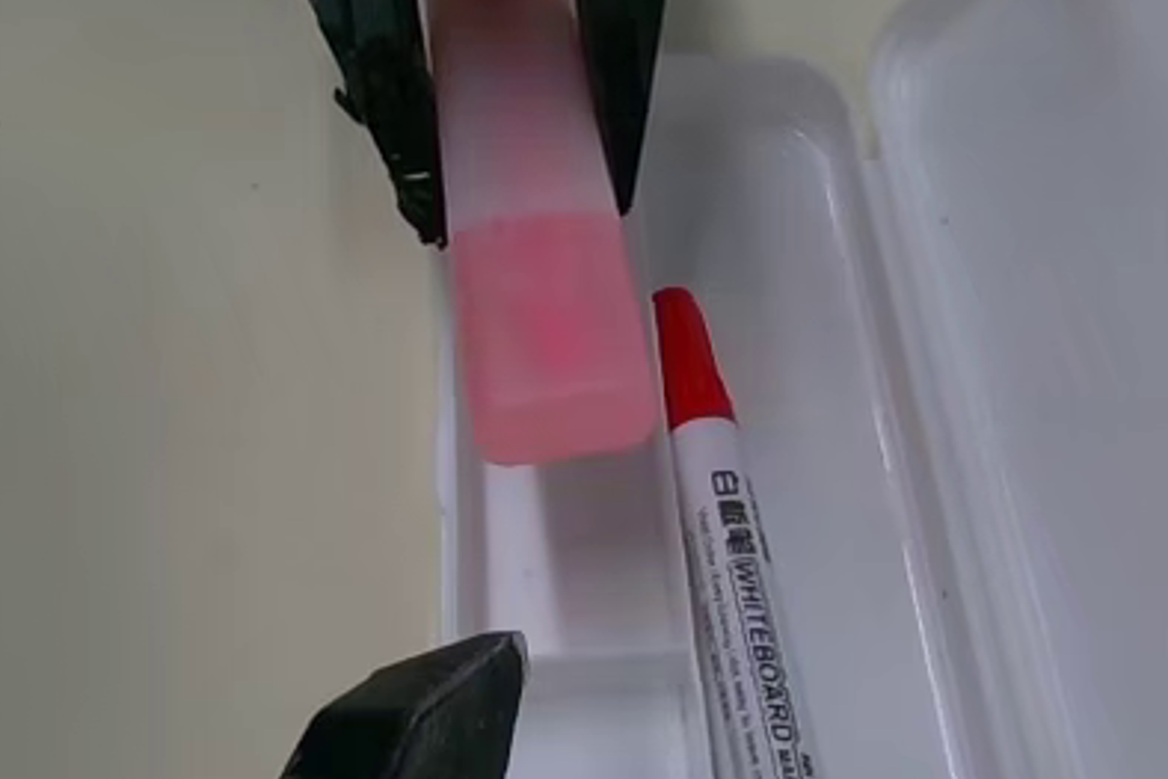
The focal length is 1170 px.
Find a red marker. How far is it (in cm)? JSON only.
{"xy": [769, 762], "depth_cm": 18.1}
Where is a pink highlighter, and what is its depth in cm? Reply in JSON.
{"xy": [552, 333], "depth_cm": 17.6}
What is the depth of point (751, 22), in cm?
27.3
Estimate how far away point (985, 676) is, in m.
0.196
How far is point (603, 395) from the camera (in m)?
0.176
